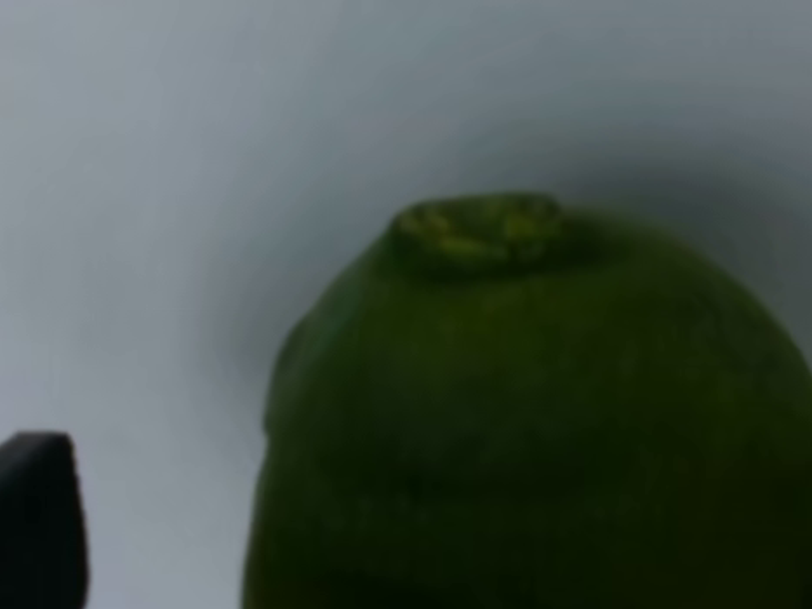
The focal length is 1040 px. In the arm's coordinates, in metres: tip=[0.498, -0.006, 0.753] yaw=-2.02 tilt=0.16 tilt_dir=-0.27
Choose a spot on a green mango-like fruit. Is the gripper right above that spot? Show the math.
Green mango-like fruit: pixel (538, 414)
Where the gripper would land: (497, 478)
Offset right in the image ~ 0.003 m
Offset up in the image ~ 0.018 m
Image right, in the arm's axes = (cos(yaw), sin(yaw)) = (cos(-2.02), sin(-2.02)) = (-0.434, -0.901)
Image up, in the arm's axes = (-sin(yaw), cos(yaw)) = (0.901, -0.434)
Move = offset right * image right + offset up * image up = 0.003 * (-0.434, -0.901) + 0.018 * (0.901, -0.434) = (0.015, -0.011) m
Goal = tip + move = (0.498, -0.006) + (0.015, -0.011) = (0.513, -0.017) m
Distance to move = sqrt(0.015**2 + (-0.011)**2) = 0.019 m
Lined up (within 0.02 m)? 0.019 < 0.02, so yes
